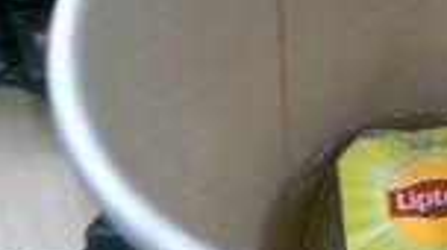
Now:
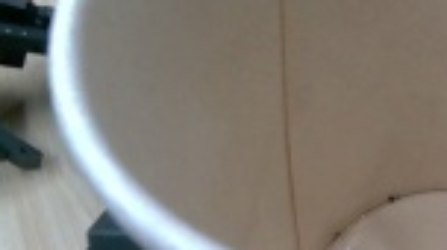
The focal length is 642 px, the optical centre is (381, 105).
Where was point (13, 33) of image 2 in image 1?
out of view
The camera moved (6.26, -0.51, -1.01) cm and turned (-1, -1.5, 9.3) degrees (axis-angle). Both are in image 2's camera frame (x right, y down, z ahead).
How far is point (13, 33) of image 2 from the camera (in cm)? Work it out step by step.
Match in image 1: out of view, so can't triangulate
Depth ≈ 44.5 cm
